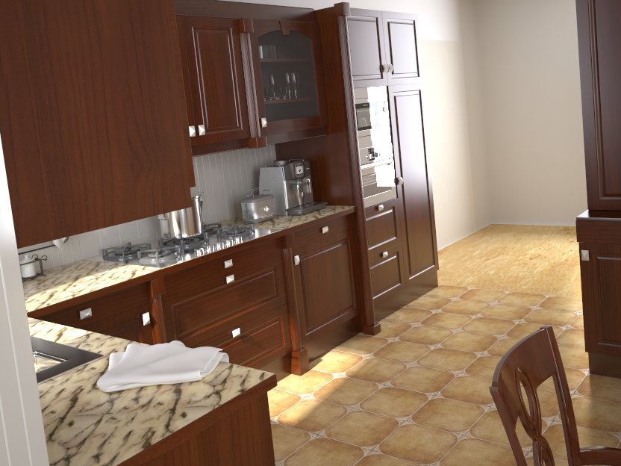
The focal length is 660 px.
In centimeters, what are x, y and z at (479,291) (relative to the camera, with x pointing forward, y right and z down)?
(481, 122, 42)

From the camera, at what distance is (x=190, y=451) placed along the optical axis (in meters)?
1.44

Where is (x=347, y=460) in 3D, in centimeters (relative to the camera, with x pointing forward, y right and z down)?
(279, 15, 92)

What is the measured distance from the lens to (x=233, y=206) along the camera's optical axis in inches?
161

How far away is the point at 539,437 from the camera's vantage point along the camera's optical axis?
1.30 meters

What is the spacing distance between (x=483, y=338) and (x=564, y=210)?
3291 mm

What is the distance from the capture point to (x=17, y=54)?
1.11 meters

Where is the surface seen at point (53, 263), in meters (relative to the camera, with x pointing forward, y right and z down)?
(3.15, -1.22, 0.14)

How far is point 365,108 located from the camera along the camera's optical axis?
4.17 meters

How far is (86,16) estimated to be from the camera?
3.95 ft

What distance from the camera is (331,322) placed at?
3.94 metres

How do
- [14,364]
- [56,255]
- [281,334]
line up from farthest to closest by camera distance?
[281,334] > [56,255] > [14,364]

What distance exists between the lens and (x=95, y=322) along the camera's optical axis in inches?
106

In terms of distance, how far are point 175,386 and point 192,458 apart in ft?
0.73

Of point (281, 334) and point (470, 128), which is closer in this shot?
point (281, 334)

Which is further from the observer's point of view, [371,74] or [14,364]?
[371,74]

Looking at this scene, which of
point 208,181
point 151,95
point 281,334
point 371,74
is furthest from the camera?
point 371,74

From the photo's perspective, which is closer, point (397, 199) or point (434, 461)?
point (434, 461)

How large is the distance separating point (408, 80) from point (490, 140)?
2725mm

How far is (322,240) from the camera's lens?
385cm

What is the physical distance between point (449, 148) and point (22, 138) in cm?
559

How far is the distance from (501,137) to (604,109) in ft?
12.7

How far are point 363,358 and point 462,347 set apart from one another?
56cm
